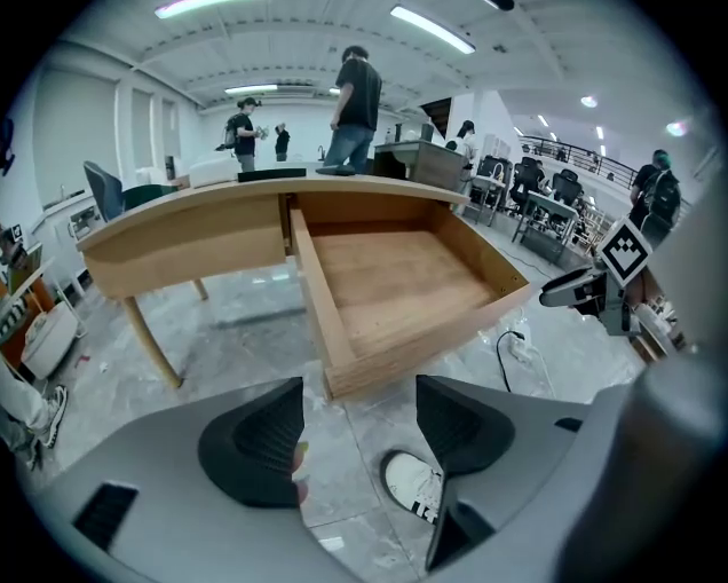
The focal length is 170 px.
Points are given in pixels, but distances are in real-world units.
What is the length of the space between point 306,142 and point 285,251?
5.605 m

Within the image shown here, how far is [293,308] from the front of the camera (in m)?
0.624

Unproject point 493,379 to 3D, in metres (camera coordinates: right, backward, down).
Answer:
(0.424, -0.451, 0.286)

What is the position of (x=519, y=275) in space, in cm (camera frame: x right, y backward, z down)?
(24.6, -22.1, -2.6)

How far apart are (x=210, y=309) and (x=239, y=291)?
0.490 ft

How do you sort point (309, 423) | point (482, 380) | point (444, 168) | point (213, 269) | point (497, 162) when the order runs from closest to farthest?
point (213, 269) < point (309, 423) < point (482, 380) < point (444, 168) < point (497, 162)

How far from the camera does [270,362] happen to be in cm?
44.6

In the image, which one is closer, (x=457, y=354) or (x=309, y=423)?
(x=309, y=423)

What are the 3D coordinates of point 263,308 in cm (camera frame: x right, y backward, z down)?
(-38.3, -60.5, 6.5)

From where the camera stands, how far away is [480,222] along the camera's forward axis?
272.4 centimetres

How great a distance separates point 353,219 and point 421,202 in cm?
17.5

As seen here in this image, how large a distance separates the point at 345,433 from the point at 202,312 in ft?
2.271

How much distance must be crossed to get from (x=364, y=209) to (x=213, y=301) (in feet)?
2.364

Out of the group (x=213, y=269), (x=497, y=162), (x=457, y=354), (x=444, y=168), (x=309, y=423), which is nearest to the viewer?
(x=213, y=269)

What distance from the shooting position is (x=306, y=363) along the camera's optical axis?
461 millimetres

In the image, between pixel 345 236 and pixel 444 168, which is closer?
pixel 345 236

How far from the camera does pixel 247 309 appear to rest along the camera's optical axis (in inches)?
23.26

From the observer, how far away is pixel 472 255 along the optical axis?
25.9 cm

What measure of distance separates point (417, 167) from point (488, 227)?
229.4cm

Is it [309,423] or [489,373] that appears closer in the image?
[309,423]

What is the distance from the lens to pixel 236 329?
514 millimetres

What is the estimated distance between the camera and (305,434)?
0.314 metres

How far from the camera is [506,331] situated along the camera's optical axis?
2.028 feet
